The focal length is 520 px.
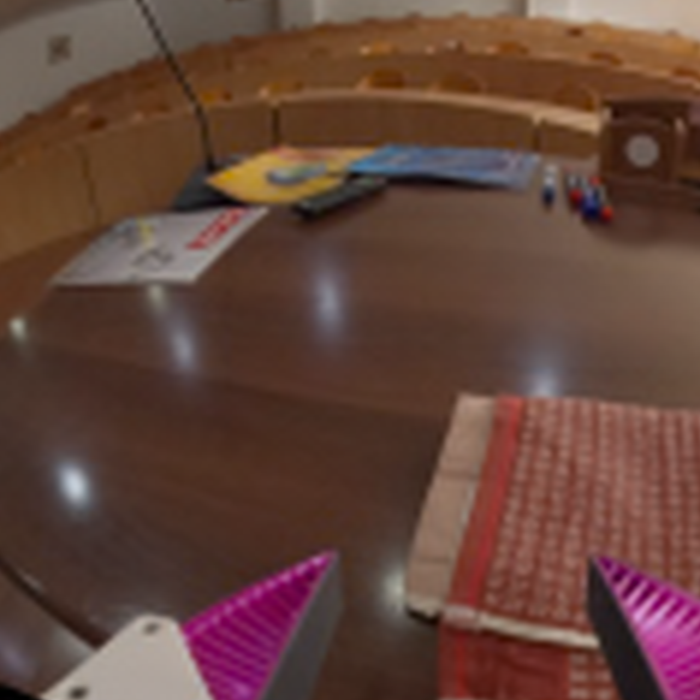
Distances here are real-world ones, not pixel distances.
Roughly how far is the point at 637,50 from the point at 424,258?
3995 millimetres

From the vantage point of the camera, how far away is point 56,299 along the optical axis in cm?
59.5

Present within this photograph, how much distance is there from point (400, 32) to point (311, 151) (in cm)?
485.3

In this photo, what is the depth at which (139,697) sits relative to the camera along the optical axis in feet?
0.247

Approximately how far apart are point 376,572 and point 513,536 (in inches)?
2.87

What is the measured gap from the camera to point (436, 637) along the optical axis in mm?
216

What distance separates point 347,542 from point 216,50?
686.6 cm

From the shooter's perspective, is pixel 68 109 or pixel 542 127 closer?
pixel 542 127

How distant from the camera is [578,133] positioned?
1.720 m

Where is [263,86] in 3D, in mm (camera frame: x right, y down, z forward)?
(-887, -2343, 4214)

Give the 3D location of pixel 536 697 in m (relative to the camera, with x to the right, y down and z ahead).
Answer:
(0.072, 0.150, 0.176)

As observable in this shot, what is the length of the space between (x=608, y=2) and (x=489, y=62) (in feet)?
13.261

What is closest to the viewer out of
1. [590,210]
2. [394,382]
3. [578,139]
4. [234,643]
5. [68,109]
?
[234,643]

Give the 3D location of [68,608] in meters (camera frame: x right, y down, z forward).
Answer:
(-0.183, 0.149, 0.249)

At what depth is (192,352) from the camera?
0.444 metres

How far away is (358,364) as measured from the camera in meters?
0.397

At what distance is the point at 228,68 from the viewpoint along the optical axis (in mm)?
4892

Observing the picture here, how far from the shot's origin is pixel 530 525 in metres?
0.237

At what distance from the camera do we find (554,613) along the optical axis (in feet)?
0.657

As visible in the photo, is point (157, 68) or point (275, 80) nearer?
point (275, 80)

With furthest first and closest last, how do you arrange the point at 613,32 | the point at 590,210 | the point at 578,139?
the point at 613,32
the point at 578,139
the point at 590,210

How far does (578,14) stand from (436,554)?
24.278 ft

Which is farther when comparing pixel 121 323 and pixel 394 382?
pixel 121 323
